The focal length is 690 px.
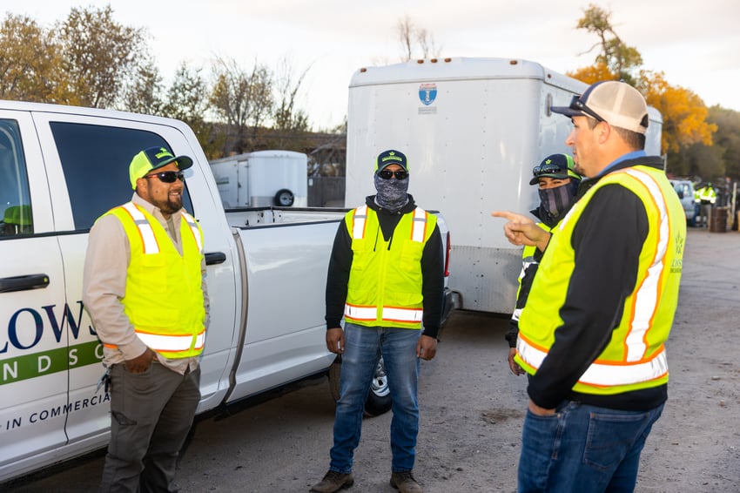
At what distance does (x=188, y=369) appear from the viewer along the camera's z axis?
319cm

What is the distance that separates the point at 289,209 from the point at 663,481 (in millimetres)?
3708

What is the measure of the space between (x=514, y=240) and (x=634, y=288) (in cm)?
84

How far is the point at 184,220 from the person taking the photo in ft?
10.6

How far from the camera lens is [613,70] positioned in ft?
119

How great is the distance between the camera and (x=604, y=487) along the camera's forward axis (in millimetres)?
2164

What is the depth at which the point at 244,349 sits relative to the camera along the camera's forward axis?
409cm

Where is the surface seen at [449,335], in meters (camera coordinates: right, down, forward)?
(0.98, 1.10, 8.55)

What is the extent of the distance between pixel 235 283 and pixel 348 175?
486 cm

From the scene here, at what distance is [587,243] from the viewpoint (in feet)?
6.51

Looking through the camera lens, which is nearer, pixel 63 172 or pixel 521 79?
pixel 63 172

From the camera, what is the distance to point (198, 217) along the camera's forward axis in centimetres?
387

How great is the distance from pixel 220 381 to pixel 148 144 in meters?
1.40

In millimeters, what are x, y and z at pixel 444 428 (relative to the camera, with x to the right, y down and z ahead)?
(559, 1371, 5223)

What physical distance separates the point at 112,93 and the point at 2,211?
1995 centimetres

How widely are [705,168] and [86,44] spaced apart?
5508 cm

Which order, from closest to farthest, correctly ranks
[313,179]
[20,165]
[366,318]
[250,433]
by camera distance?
[20,165] < [366,318] < [250,433] < [313,179]

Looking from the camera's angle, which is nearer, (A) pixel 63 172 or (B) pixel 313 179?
(A) pixel 63 172

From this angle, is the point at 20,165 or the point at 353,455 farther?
the point at 353,455

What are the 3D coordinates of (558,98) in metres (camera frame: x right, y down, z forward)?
(2.16, -1.69, 7.97)

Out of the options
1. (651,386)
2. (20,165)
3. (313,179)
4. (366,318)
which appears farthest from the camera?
(313,179)

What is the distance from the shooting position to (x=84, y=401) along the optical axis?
10.6ft

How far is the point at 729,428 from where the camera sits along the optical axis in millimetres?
5262
